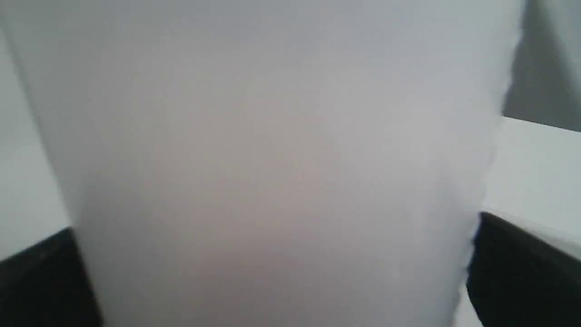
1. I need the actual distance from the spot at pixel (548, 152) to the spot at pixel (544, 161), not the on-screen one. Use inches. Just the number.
0.8
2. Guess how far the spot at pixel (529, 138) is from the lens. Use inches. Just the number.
13.0
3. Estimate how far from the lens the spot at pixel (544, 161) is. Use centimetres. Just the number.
29.4
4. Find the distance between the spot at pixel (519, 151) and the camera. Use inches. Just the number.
12.1
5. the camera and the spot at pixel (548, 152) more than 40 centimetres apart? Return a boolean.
False
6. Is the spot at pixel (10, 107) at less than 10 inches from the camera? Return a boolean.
False
